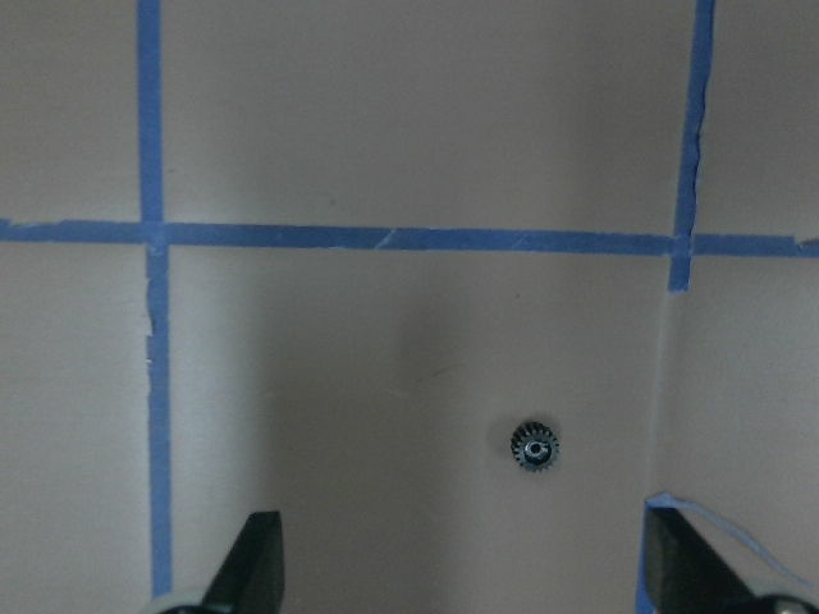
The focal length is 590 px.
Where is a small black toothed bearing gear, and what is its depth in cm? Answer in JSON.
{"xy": [535, 447], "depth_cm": 28.6}
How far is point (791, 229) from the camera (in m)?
0.28
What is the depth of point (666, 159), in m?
0.27
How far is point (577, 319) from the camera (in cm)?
28.1
